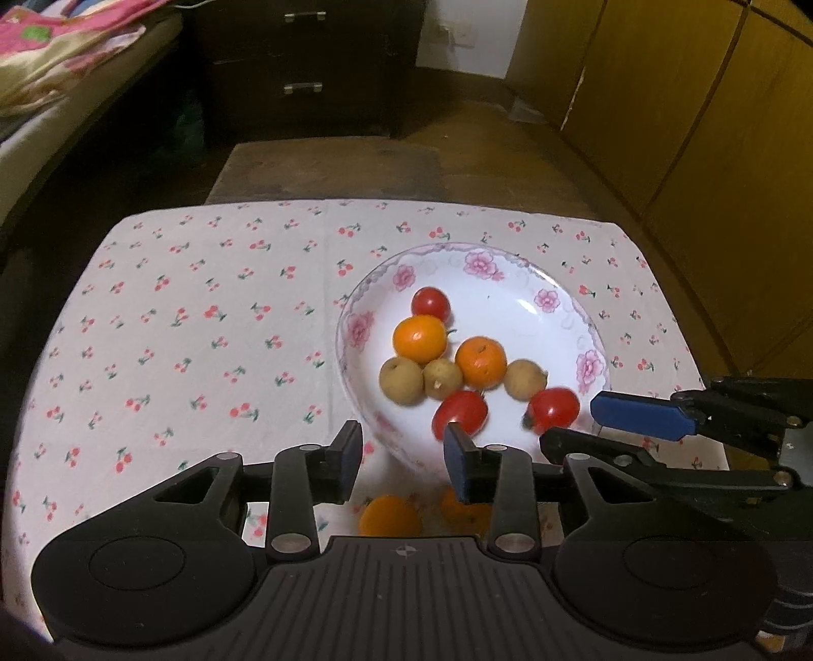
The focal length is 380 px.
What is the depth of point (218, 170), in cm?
75.3
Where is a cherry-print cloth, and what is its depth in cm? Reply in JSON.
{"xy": [190, 342], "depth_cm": 24.6}
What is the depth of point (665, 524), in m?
0.05
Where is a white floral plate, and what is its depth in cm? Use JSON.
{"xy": [501, 297], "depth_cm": 29.3}
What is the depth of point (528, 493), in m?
0.08
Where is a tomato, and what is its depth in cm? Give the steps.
Pixel: (464, 407)
Edges: (433, 418), (487, 409)
Apparent size = √((487 − 433)² + (418 − 409)²) = 55 px
True size ≈ 3.3 cm
Distance = focal length × true size ÷ apparent size = 380 × 3.3 ÷ 55 = 22.8 cm
